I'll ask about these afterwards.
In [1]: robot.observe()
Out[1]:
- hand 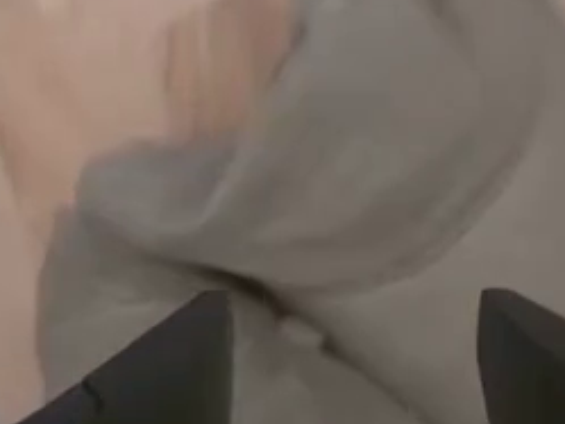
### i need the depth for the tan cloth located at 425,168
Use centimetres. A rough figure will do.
about 22 cm

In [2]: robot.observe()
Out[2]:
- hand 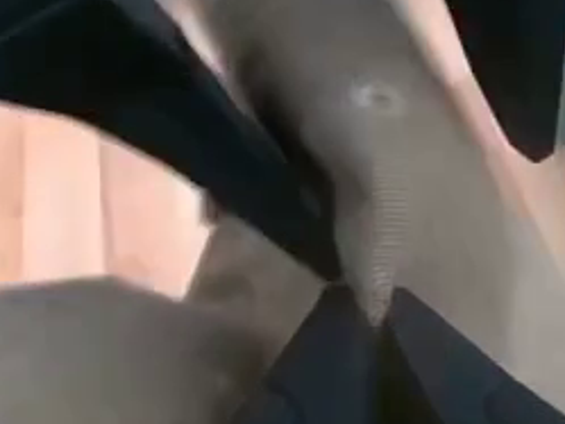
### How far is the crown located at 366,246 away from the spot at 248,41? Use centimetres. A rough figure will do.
about 4 cm

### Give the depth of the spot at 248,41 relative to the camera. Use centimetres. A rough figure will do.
about 13 cm

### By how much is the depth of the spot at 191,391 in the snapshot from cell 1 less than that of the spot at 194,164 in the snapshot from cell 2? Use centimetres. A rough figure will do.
3 cm

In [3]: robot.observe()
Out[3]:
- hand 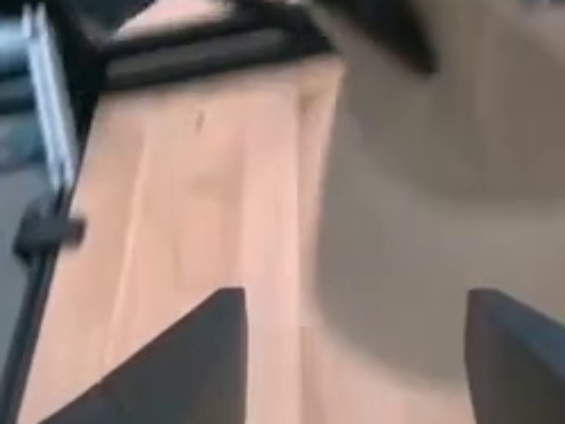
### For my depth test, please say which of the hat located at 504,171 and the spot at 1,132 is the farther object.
the spot at 1,132

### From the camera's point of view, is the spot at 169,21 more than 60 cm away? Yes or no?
yes

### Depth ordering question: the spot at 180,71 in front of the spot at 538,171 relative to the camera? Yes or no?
no

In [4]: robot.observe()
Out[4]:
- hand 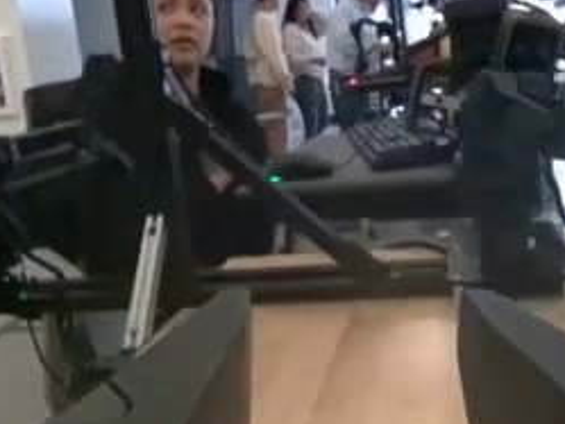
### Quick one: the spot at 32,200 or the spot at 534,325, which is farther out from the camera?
the spot at 32,200

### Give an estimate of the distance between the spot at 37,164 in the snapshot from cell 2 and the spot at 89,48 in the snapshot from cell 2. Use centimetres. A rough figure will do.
about 38 cm

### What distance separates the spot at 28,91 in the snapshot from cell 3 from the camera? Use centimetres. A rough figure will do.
about 72 cm

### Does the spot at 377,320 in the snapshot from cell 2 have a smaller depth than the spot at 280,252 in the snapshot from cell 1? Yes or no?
yes

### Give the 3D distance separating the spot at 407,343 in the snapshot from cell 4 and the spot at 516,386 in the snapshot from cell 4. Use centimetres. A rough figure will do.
about 59 cm

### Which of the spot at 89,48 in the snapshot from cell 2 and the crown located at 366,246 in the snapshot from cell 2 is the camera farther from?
the crown located at 366,246 in the snapshot from cell 2

